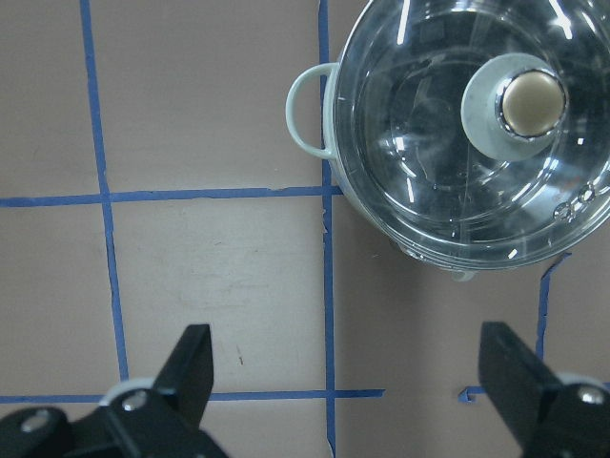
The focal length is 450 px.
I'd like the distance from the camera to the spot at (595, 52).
Roughly 33.9cm.
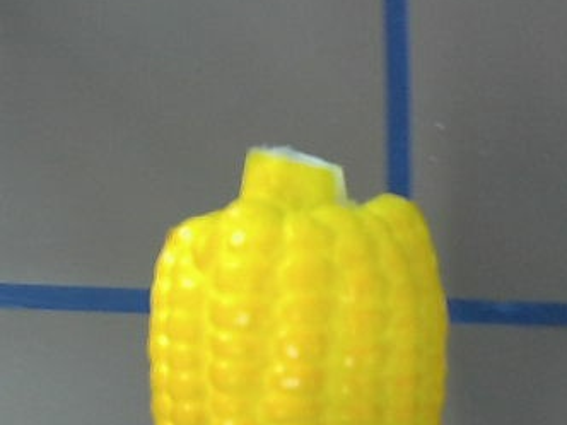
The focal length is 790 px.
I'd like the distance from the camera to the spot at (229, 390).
Roughly 11.7cm.
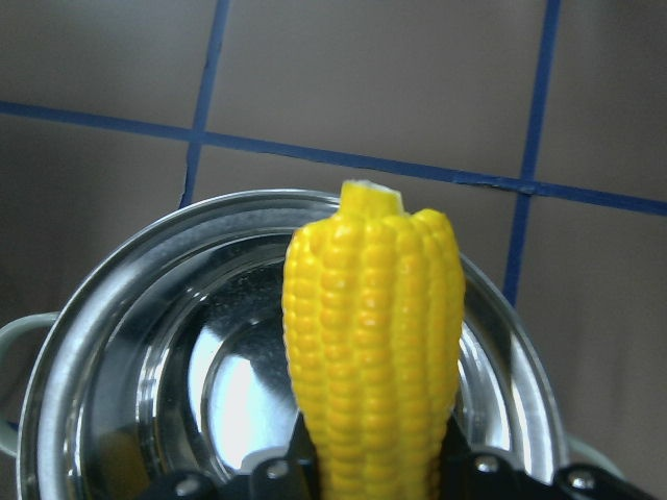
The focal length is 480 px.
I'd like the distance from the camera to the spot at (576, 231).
Roughly 33.5cm.
